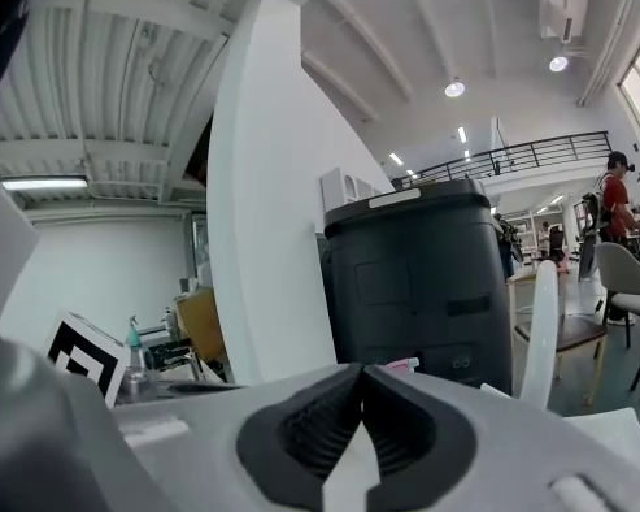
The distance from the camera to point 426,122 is 14.9 feet.
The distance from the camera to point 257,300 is 1.4 feet.
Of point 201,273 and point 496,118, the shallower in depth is point 201,273.
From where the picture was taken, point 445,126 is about 14.2 feet away.
